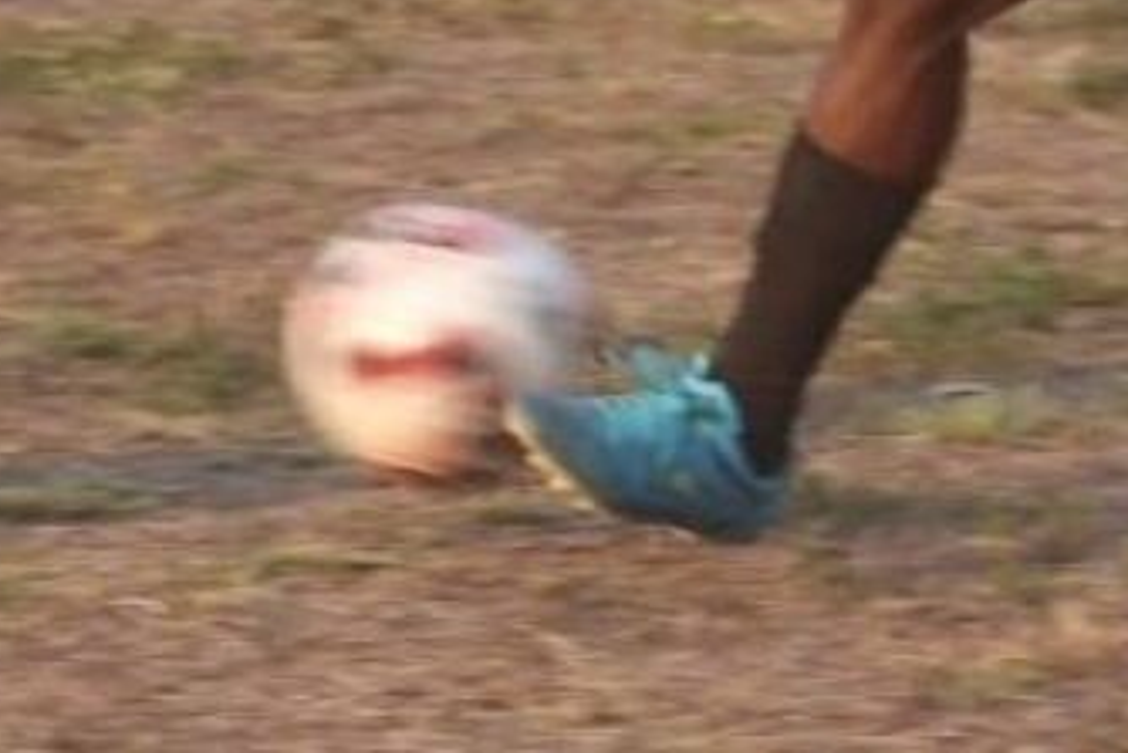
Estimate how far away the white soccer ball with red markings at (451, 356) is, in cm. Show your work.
Endpoints: (279, 340), (587, 340)
Physical size: about 28.1 cm
Apparent size = 587 - 279 = 308 px
Focal length: about 5840 px
Distance = focal length * physical size / apparent size = 5840 * 28.1 / 308 = 532.8 cm
